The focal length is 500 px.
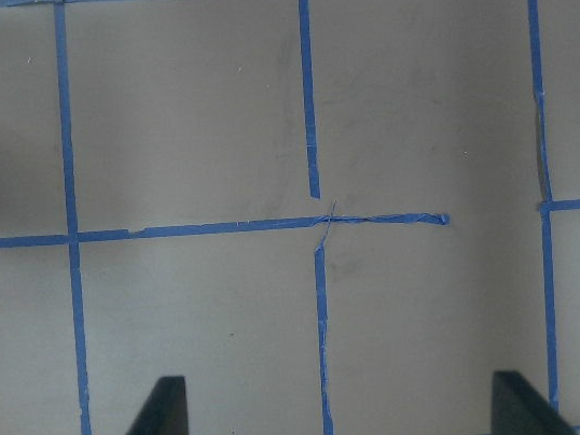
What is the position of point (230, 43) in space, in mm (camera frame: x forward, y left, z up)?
(497, 60, 174)

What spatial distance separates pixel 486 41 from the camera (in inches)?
19.86

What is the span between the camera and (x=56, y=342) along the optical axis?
0.51 meters

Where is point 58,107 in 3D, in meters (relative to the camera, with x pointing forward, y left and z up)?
(0.495, 0.228, 0.109)

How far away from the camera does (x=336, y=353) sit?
0.52m

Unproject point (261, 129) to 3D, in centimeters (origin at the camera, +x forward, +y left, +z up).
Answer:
(50.2, 2.9, 8.8)

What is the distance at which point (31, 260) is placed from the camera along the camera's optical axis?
1.646 feet

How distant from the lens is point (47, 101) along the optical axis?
1.620 ft

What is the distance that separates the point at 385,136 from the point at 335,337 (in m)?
0.21

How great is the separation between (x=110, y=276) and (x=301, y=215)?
200 millimetres

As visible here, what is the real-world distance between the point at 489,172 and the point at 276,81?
23.8 cm

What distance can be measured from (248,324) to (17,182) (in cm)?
26.9

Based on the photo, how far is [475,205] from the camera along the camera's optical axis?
513 millimetres

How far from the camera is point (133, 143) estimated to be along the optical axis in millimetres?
499

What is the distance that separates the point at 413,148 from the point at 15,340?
44.5 centimetres

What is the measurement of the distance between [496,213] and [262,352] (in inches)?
11.02

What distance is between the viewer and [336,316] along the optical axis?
514 millimetres

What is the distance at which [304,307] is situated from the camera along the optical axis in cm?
51.3
